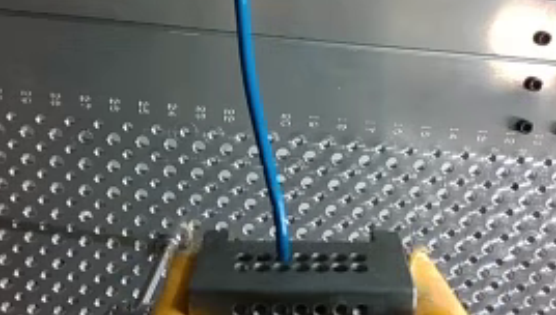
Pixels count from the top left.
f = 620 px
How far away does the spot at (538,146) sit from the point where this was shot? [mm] It's 444 millimetres away.
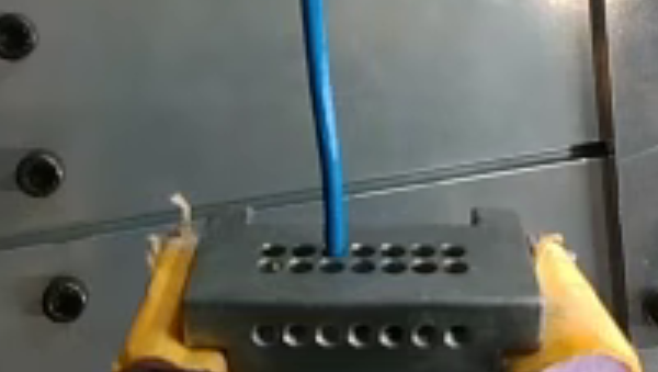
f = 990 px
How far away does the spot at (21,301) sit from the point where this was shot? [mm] It's 229 millimetres away.
